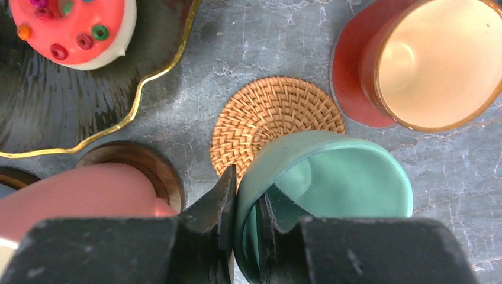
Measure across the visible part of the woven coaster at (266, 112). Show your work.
Physical size ≈ 9.3 cm
Edges: (209, 150), (325, 93)
Size in pixels = √((325 - 209)² + (150 - 93)²) = 129 px
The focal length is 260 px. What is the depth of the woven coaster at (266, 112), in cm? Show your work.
Distance from the camera = focal length × physical size / size in pixels = 260 × 9.3 / 129 = 18.7 cm
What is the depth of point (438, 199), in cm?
20.3
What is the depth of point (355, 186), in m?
0.148
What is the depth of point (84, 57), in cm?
13.9
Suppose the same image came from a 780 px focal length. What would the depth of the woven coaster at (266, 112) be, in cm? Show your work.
Distance from the camera = focal length × physical size / size in pixels = 780 × 9.3 / 129 = 56.2 cm
